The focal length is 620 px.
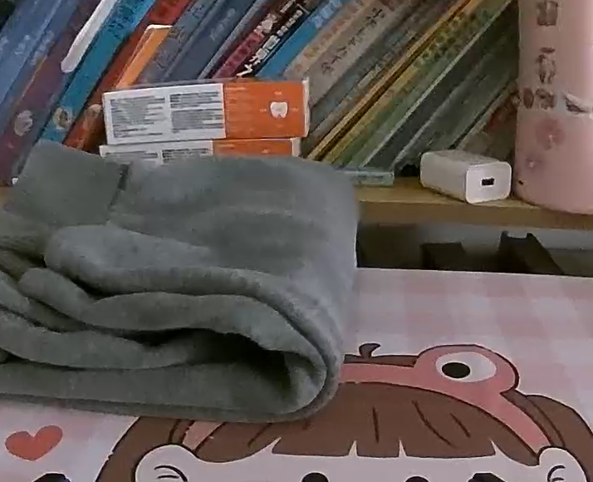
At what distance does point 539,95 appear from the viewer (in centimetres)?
37.8

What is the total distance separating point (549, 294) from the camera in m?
0.357

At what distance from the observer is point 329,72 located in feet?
1.512

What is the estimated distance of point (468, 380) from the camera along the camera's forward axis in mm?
270

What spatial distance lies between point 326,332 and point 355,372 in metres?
0.058

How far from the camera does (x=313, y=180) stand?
33.5 cm

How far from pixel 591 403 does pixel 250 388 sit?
5.91 inches

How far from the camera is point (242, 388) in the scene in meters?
0.238

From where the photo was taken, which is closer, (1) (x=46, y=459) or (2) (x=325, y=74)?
(1) (x=46, y=459)

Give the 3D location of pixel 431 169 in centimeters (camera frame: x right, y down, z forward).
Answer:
(9.4, -5.2, 42.6)

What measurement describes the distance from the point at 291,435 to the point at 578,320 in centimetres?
18.7

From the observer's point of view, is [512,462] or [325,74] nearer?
[512,462]

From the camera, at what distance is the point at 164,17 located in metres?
0.460

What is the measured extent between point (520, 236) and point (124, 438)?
0.521 m

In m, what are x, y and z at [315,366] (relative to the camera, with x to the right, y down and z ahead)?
(0.007, 0.046, 0.229)

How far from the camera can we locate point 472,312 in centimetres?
33.5

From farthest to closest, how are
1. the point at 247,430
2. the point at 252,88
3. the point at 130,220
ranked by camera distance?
1. the point at 252,88
2. the point at 130,220
3. the point at 247,430

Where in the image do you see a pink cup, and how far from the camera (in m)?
(574, 95), 0.361 m
